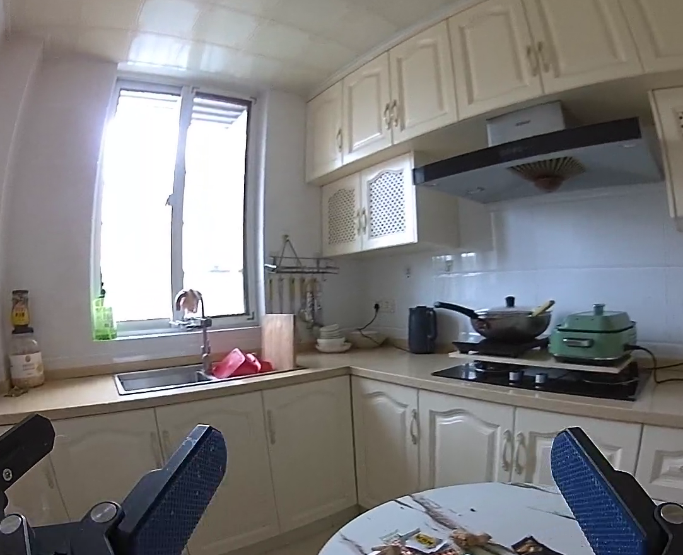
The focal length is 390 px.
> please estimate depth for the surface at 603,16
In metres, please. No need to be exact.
0.8
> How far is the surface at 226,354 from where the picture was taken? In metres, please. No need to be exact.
1.8
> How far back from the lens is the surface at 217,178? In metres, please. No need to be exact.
2.1
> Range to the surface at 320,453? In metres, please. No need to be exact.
1.5
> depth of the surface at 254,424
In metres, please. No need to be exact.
1.3
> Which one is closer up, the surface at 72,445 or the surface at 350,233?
surface at 72,445
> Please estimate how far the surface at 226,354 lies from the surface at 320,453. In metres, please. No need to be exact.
0.7
